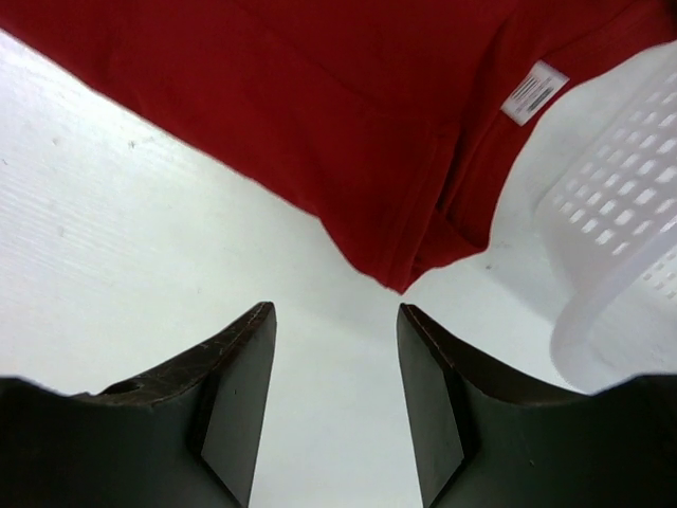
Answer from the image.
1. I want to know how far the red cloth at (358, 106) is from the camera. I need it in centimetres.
about 20.3 cm
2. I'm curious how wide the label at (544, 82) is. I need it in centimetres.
about 1.5 cm
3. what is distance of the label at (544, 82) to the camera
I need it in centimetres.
about 19.9 cm
